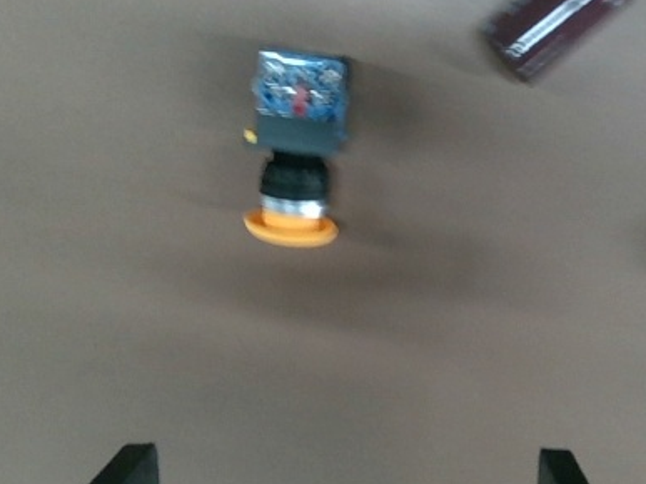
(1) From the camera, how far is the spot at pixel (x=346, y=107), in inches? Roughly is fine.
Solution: It's about 11in away.
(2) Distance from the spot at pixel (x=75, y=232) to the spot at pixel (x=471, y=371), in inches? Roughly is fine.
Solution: Best guess: 8in.
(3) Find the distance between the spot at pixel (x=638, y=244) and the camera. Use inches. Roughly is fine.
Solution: It's about 11in away.
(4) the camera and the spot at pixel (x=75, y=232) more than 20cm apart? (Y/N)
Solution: Y
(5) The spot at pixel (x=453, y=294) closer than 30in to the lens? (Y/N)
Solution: Y
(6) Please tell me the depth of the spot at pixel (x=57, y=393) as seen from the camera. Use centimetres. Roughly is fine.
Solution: Maybe 35cm.
